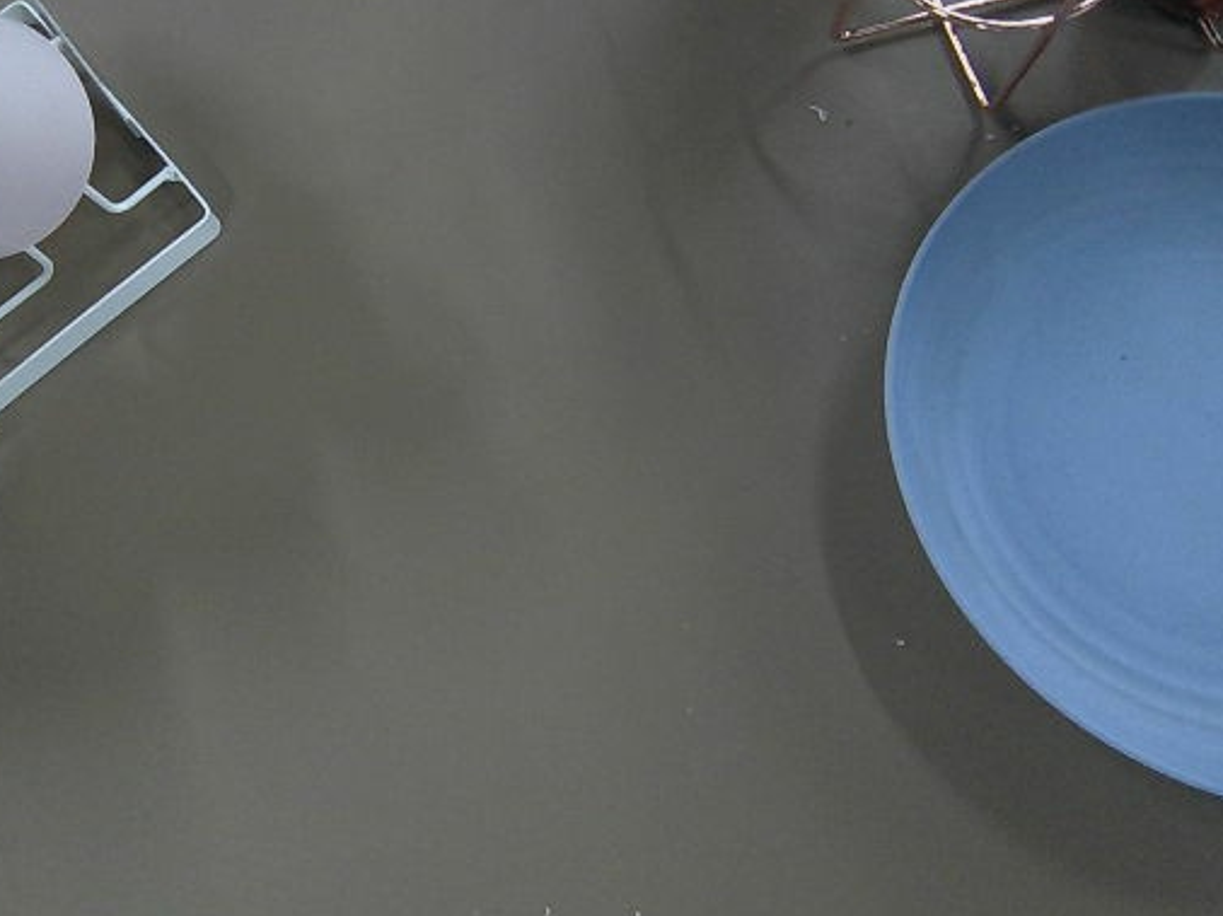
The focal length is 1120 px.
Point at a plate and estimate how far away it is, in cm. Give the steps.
Location: (1098, 462)
Edges: (1062, 122), (1062, 711)
Span in the image = 711 - 122 = 589 px
True span ≈ 19.0 cm
Depth = focal length · true span / span in the image = 1120 · 19.0 / 589 = 36.1 cm
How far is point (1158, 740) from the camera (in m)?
0.329
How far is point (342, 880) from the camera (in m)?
0.349
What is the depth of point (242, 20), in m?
0.449
